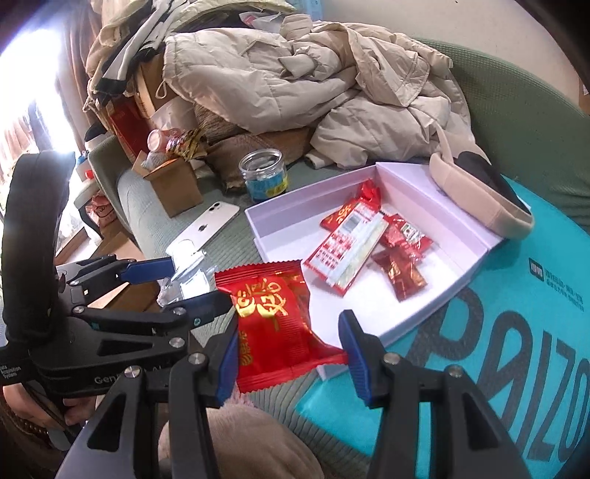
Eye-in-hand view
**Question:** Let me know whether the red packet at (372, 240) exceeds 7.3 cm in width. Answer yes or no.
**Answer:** No.

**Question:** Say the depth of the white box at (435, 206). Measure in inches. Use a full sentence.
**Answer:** The camera sees the white box at (435, 206) at a depth of 9.9 in.

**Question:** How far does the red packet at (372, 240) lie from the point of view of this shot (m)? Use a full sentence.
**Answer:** The estimated depth of the red packet at (372, 240) from the camera is 0.277 m.

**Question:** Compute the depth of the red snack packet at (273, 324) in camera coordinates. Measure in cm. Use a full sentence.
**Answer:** The camera sees the red snack packet at (273, 324) at a depth of 10.4 cm.

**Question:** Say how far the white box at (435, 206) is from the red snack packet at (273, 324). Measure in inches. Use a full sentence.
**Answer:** The Euclidean distance from the white box at (435, 206) to the red snack packet at (273, 324) measures 10.4 in.

